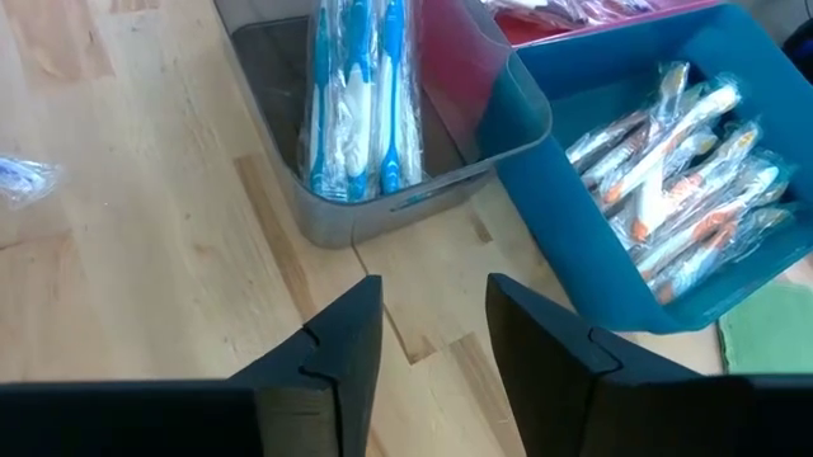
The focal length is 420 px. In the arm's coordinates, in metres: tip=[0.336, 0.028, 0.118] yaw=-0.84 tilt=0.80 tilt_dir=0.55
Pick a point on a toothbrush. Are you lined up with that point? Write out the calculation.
Toothbrush: at (360, 27)
Where the gripper would land, going straight down: (381, 355)
Offset right in the image ≈ -0.026 m
Offset up in the image ≈ 0.161 m
Image right, in the arm's axes = (cos(yaw), sin(yaw)) = (cos(-0.84), sin(-0.84)) = (0.667, -0.745)
Image up, in the arm's axes = (-sin(yaw), cos(yaw)) = (0.745, 0.667)
Move = offset right × image right + offset up × image up = -0.026 × (0.667, -0.745) + 0.161 × (0.745, 0.667) = (0.103, 0.127) m
New position = tip + move = (0.336, 0.028) + (0.103, 0.127) = (0.439, 0.155) m
Distance to move = √(0.103² + 0.127²) = 0.164 m
Lined up (within 0.02 m)? 0.164 ≥ 0.02, so no
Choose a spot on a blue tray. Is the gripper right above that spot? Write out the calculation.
Blue tray: at (593, 70)
Where the gripper would land, going straight down: (381, 355)
Offset right in the image ≈ 0.158 m
Offset up in the image ≈ 0.215 m
Image right, in the arm's axes = (cos(yaw), sin(yaw)) = (cos(-0.84), sin(-0.84)) = (0.667, -0.745)
Image up, in the arm's axes = (-sin(yaw), cos(yaw)) = (0.745, 0.667)
Move = offset right × image right + offset up × image up = 0.158 × (0.667, -0.745) + 0.215 × (0.745, 0.667) = (0.266, 0.026) m
New position = tip + move = (0.336, 0.028) + (0.266, 0.026) = (0.602, 0.054) m
Distance to move = √(0.266² + 0.026²) = 0.267 m
Lined up (within 0.02 m)? 0.267 ≥ 0.02, so no
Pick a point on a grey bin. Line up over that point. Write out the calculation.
Grey bin: at (484, 103)
Where the gripper would land, going straight down: (381, 355)
Offset right in the image ≈ 0.058 m
Offset up in the image ≈ 0.155 m
Image right, in the arm's axes = (cos(yaw), sin(yaw)) = (cos(-0.84), sin(-0.84)) = (0.667, -0.745)
Image up, in the arm's axes = (-sin(yaw), cos(yaw)) = (0.745, 0.667)
Move = offset right × image right + offset up × image up = 0.058 × (0.667, -0.745) + 0.155 × (0.745, 0.667) = (0.154, 0.060) m
New position = tip + move = (0.336, 0.028) + (0.154, 0.060) = (0.490, 0.088) m
Distance to move = √(0.154² + 0.060²) = 0.165 m
Lined up before the move (within 0.02 m)? 0.165 ≥ 0.02, so no
